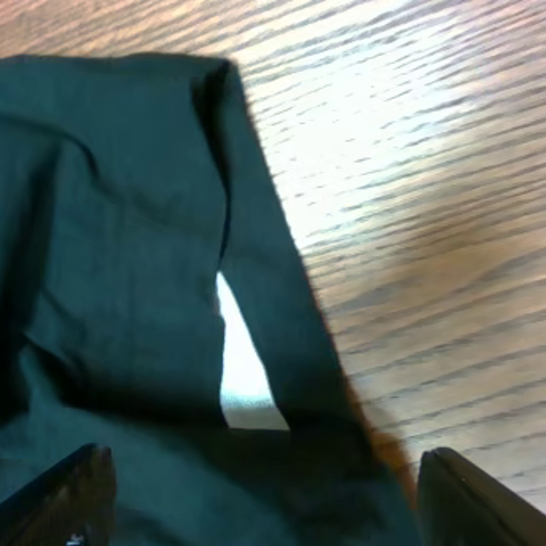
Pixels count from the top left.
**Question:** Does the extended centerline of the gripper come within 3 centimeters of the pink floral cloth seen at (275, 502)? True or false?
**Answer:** I'd need a view that shows the pink floral cloth, and this one doesn't.

